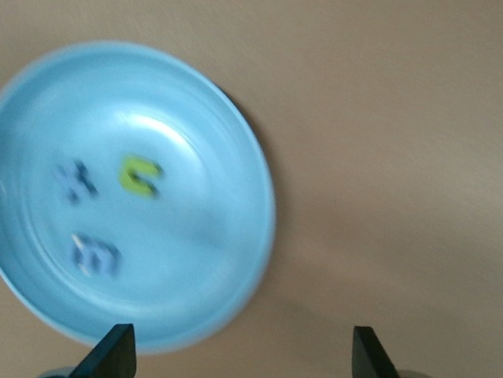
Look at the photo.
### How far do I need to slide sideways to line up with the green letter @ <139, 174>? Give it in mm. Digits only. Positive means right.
-76

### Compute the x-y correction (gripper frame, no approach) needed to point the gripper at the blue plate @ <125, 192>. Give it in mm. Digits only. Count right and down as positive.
[-88, -63]

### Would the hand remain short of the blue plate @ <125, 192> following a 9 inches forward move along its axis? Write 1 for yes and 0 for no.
0

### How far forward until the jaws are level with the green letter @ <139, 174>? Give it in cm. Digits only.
9.3

